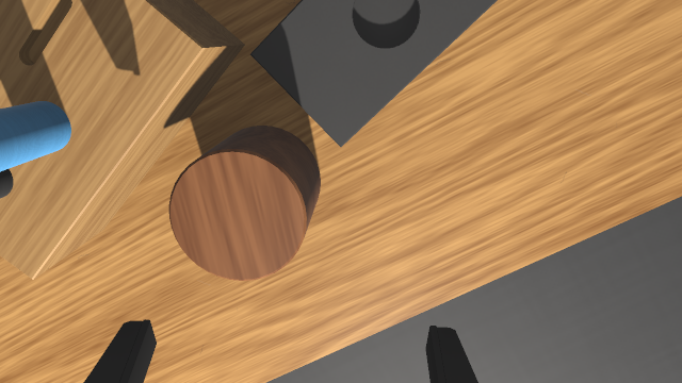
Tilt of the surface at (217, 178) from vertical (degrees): 90
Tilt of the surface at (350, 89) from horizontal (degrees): 0
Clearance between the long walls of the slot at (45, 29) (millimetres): 5
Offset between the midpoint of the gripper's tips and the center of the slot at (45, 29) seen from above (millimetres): 96
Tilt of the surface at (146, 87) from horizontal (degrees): 0
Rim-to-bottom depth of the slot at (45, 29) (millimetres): 4
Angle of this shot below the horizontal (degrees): 73
